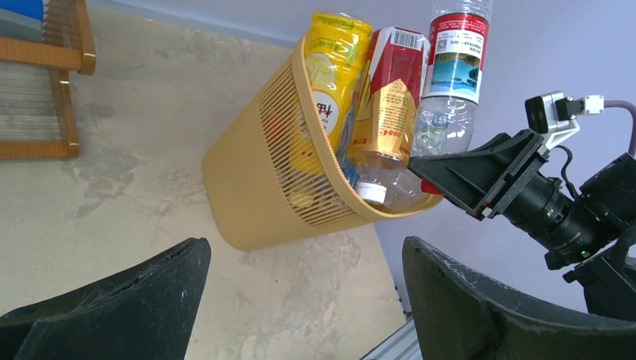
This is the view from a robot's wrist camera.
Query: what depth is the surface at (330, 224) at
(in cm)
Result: 43.0 centimetres
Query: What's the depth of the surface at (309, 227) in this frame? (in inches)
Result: 17.5 inches
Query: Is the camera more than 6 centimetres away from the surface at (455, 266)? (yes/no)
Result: yes
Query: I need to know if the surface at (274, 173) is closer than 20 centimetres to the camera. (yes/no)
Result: no
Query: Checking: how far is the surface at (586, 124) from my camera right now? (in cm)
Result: 56.0 centimetres
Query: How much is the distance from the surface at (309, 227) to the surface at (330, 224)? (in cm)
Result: 3.0 centimetres
